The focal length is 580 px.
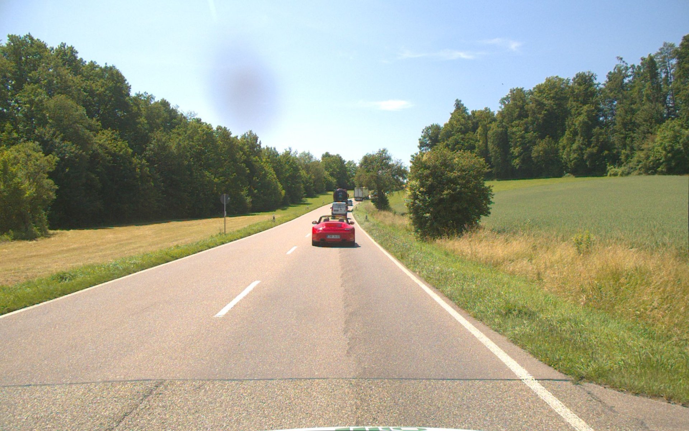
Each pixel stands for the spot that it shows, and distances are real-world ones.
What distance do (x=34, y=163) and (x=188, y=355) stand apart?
4994 centimetres

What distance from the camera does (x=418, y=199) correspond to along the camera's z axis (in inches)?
1352

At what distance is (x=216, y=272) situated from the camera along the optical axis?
14.9 m

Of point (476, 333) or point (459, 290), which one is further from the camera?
point (459, 290)

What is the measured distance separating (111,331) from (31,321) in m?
1.81

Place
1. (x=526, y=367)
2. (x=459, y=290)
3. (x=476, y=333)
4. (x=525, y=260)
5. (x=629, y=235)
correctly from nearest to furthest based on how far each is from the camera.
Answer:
(x=526, y=367) < (x=476, y=333) < (x=459, y=290) < (x=525, y=260) < (x=629, y=235)

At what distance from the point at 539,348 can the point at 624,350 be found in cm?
87

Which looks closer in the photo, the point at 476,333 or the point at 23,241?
the point at 476,333

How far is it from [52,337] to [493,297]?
6322mm

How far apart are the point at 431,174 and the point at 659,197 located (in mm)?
40652

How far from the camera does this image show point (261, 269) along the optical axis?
50.7 ft

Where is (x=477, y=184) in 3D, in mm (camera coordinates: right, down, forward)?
(7552, -1563, 34322)

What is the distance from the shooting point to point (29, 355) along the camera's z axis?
6499mm

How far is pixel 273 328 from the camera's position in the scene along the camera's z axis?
25.4 feet

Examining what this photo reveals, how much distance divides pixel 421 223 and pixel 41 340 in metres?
28.9

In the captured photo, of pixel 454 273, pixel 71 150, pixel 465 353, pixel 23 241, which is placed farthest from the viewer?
pixel 71 150

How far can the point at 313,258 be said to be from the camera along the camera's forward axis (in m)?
18.7

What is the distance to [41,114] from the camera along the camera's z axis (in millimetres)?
79282

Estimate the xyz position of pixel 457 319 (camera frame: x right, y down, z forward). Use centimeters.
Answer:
(157, 149, 847)

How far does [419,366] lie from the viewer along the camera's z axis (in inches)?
230

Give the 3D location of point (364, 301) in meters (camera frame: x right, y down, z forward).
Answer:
(0.24, 1.47, 10.05)

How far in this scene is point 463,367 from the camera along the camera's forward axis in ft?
19.0

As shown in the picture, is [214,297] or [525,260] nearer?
[214,297]
